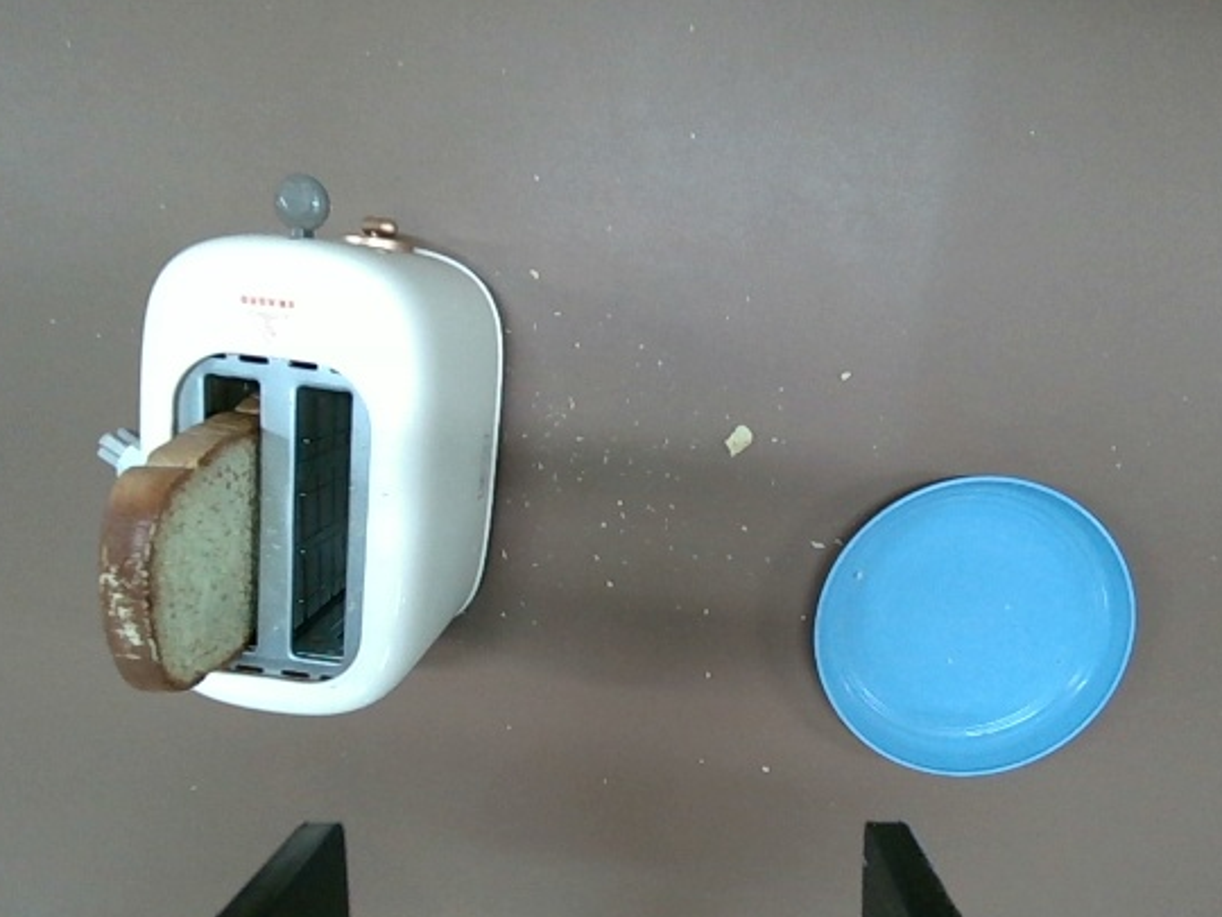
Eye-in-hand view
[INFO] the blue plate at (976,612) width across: 0.197 metres
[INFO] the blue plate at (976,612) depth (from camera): 0.557 metres
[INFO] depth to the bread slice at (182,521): 0.342 metres
